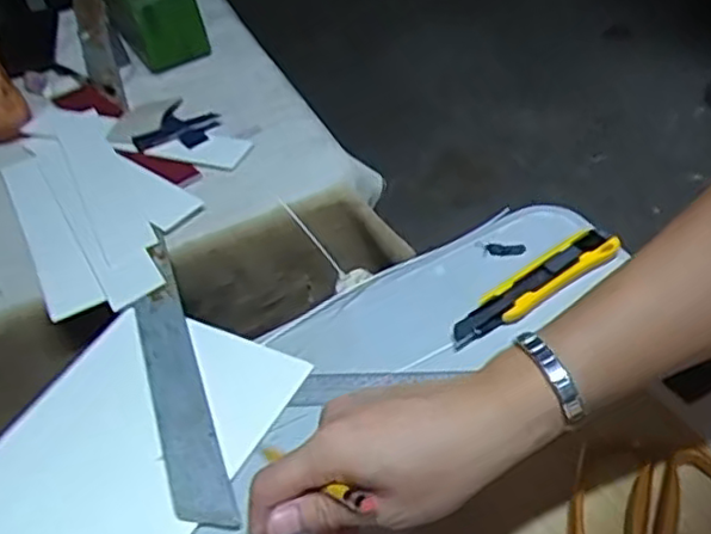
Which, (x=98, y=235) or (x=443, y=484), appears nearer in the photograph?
(x=443, y=484)

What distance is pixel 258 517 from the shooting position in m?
0.380

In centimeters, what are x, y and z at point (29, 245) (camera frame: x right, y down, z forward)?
(-29.8, -2.0, 74.2)

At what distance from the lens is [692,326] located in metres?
0.358

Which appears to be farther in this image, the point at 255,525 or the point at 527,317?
the point at 527,317

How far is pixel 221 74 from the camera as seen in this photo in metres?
0.928

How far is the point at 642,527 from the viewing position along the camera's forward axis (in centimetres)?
45.7

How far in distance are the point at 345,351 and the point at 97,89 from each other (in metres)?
0.532

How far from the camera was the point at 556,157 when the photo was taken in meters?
1.877

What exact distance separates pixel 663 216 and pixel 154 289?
1.470 meters

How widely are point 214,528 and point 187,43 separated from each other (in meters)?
0.653

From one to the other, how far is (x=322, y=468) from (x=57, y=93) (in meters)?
0.756

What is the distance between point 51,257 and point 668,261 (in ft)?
1.819

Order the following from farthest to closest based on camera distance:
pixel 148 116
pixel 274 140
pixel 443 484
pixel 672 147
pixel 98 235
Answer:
1. pixel 672 147
2. pixel 148 116
3. pixel 274 140
4. pixel 98 235
5. pixel 443 484

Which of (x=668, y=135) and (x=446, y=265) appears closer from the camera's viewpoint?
(x=446, y=265)

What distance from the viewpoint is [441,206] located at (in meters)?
1.736

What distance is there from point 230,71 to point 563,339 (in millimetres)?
673

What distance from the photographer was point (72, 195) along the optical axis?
794 mm

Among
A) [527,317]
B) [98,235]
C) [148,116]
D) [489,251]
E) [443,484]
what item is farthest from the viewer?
[148,116]

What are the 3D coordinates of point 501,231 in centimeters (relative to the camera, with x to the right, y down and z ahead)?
(12.9, -3.1, 67.9)

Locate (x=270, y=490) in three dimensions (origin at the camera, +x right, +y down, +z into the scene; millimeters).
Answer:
(-40, 106, 373)

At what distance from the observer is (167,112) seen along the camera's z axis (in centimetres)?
88.7

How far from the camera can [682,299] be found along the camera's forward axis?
0.357 meters
